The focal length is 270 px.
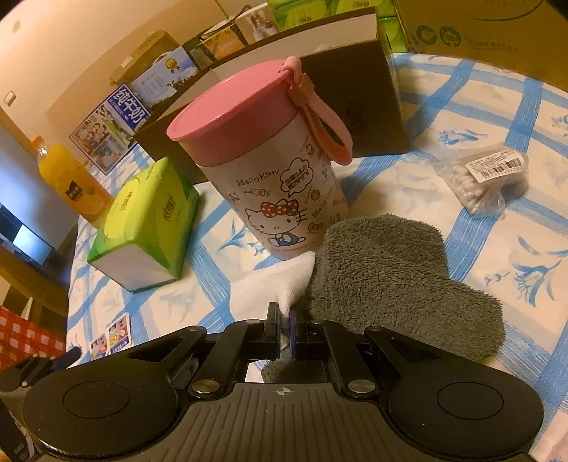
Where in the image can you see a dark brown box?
(355,103)

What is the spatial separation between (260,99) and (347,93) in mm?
112

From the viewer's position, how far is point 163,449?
37 mm

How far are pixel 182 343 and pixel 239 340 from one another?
0.067 ft

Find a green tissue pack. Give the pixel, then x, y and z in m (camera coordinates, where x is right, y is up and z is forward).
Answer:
(149, 224), at (-0.135, 0.021, 0.243)

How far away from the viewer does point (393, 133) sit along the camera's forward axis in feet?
0.714

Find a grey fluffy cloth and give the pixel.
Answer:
[391,270]

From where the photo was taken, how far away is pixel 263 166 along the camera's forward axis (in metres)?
0.151

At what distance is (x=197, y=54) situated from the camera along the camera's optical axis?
65.2 centimetres

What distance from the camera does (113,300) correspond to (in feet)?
1.040

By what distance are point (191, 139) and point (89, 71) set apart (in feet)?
5.697

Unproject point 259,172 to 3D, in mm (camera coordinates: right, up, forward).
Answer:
(-14, 43, 153)

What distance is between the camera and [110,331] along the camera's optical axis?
0.283 m

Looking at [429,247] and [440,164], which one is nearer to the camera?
[429,247]

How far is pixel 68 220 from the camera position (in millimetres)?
2227

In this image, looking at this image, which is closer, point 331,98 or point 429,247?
point 429,247

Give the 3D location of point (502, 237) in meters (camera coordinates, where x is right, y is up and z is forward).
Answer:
(0.160, 0.005, 0.145)

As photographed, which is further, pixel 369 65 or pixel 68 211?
pixel 68 211

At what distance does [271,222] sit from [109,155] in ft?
2.969

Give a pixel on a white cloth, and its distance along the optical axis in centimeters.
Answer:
(273,286), 16.3 centimeters

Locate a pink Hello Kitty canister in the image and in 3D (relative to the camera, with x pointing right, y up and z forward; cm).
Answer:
(273, 167), at (-0.6, 4.6, 15.3)

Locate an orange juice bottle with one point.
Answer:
[71, 181]

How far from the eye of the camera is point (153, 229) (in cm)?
24.7
